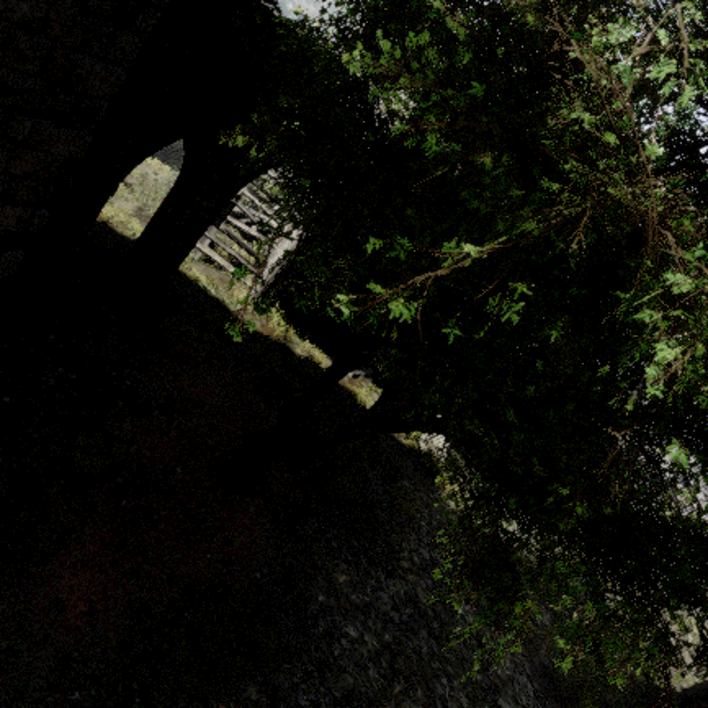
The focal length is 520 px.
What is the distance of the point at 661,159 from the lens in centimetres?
310

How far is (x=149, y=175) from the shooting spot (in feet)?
58.4

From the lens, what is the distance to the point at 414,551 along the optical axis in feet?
40.1

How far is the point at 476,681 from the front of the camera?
10.4 m

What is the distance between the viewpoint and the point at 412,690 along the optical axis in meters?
9.25

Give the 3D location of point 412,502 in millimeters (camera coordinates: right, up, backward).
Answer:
(1438, -3683, -13634)

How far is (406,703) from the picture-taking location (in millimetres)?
8956

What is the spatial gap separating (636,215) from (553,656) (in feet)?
43.8

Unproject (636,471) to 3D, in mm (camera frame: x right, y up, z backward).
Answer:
(2701, -1097, -5271)

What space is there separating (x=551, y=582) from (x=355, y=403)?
34.8 ft

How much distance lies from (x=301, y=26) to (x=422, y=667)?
10.3 metres

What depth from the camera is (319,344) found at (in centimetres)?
1649

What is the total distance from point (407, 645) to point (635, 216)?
9.01 m

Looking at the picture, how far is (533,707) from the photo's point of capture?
11.3 m

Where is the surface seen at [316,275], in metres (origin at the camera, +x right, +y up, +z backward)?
(-1.15, 2.39, -15.21)

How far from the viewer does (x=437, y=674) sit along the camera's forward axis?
9.95 meters

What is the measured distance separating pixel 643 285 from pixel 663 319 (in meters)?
0.38
